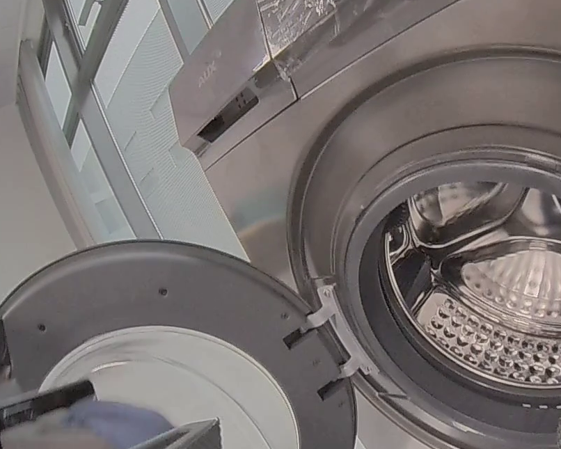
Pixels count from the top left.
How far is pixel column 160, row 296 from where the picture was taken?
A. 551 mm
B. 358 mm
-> B
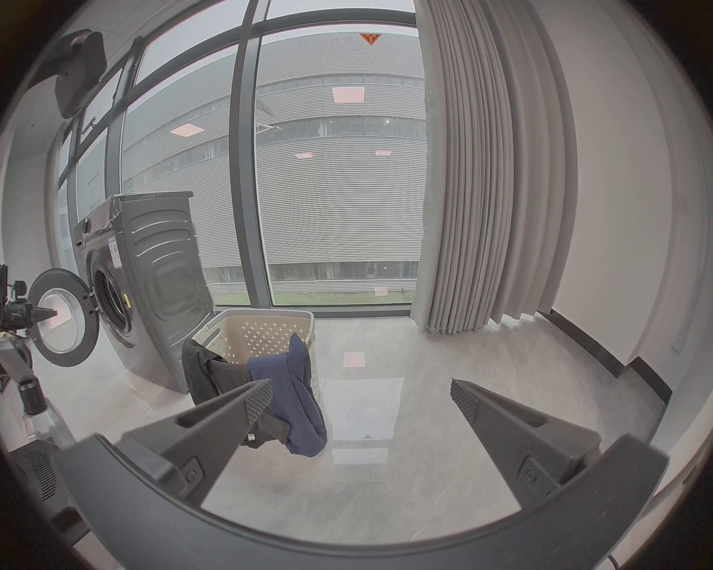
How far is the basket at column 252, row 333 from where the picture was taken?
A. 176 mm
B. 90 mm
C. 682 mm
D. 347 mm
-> C
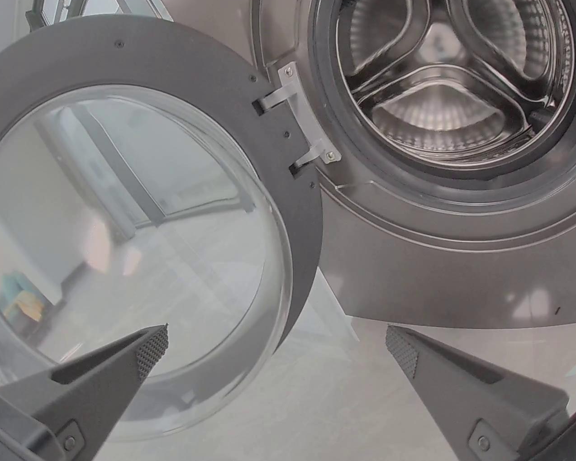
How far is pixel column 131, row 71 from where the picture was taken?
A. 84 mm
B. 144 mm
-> B
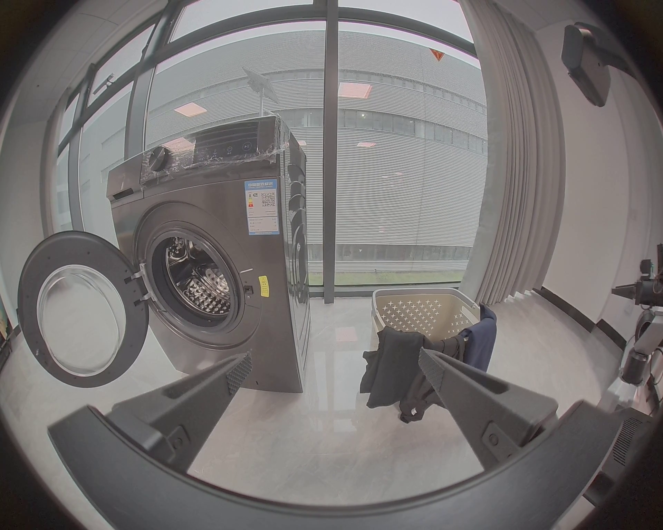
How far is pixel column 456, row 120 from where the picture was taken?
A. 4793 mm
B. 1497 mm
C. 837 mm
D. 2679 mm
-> C
